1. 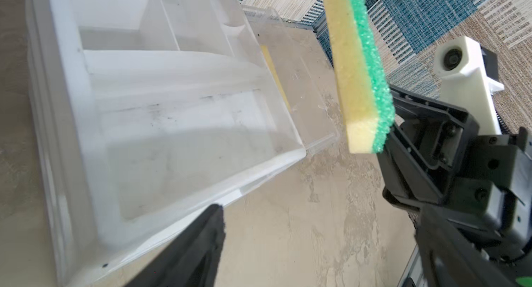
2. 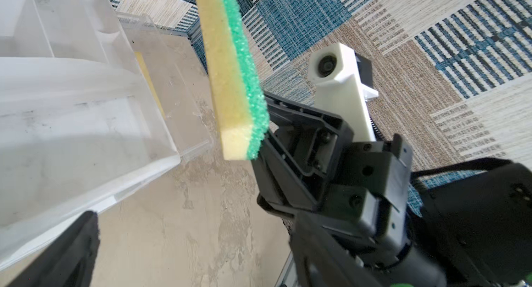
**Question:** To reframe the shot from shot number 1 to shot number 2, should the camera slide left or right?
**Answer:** right

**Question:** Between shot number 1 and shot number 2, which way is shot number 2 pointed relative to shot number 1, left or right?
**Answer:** right

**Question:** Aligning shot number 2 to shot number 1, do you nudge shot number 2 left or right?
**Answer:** right

